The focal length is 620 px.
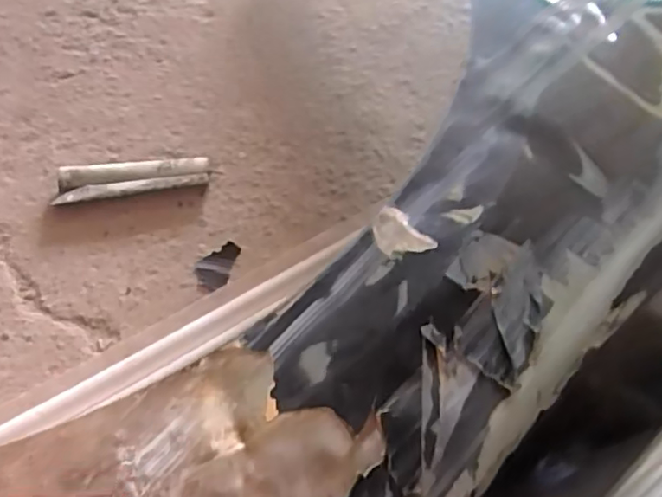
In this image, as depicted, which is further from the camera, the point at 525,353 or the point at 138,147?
the point at 138,147

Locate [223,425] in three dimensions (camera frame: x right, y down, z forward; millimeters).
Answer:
(-54, 89, 310)

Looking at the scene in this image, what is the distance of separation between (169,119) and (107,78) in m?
0.09

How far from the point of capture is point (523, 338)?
34.9cm

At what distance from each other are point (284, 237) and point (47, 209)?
21.7 centimetres

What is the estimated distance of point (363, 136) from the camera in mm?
634

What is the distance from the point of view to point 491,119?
0.43 metres

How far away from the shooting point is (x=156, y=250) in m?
0.54

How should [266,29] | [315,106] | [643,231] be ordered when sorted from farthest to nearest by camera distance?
[266,29] → [315,106] → [643,231]

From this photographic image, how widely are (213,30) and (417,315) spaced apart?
513 millimetres

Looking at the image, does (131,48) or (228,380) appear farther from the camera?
(131,48)

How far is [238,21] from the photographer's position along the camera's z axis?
2.385ft

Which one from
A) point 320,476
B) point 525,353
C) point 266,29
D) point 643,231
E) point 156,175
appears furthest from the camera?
point 266,29

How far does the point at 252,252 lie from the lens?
545 millimetres

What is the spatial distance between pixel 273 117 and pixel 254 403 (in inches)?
15.14

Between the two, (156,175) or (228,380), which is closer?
(228,380)

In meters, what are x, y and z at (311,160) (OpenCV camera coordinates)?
(-0.019, -0.087, 0.612)

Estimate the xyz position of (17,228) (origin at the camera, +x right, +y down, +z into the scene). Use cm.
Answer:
(-27.9, -1.8, 53.6)

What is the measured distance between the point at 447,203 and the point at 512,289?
0.218ft

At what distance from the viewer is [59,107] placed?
2.036 feet

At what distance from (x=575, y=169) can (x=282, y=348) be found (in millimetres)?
230

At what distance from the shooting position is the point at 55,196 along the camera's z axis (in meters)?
0.55

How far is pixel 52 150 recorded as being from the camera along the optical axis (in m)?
0.59
